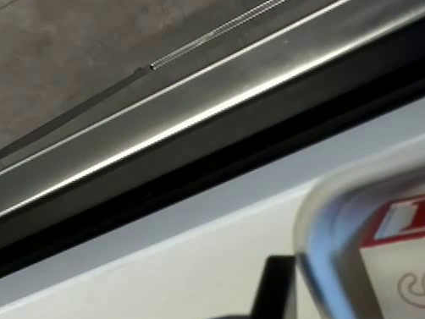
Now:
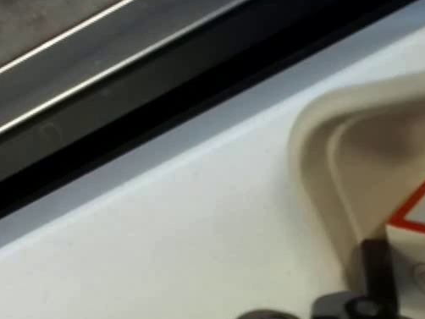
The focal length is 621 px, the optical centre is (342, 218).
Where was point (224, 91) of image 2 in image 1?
[350, 113]
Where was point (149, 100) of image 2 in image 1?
[284, 118]
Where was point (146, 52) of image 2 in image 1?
[283, 79]
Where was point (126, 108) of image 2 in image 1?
[264, 124]
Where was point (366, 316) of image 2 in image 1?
on the gripper
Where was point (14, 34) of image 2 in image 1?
out of view
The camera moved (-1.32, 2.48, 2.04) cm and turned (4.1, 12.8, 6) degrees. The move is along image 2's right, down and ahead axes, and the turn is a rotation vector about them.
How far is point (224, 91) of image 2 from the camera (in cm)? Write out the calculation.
In image 1: (350, 113)
Lens distortion: small
Without the rotation = (350, 113) rotated by (-4.1, -12.8, -6) degrees = (201, 163)
Parallax in y = 163 - 91 = 72 px
Pixels from centre = 163 - 218 = -55 px
Depth = (focal length * move down - pixels from centre * move ahead) / parallax = (621 * 2.48 - (-55) * 2.04) / 72 = (1540.08 - (-112.2)) / 72 = 1652.28 / 72 = 22.9 cm
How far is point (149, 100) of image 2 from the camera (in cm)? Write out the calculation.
In image 1: (284, 118)
Lens distortion: small
Without the rotation = (284, 118) rotated by (-4.1, -12.8, -6) degrees = (132, 174)
Parallax in y = 174 - 100 = 74 px
Pixels from centre = 174 - 218 = -44 px
Depth = (focal length * move down - pixels from centre * move ahead) / parallax = (621 * 2.48 - (-44) * 2.04) / 74 = (1540.08 - (-89.76)) / 74 = 1629.84 / 74 = 22.0 cm
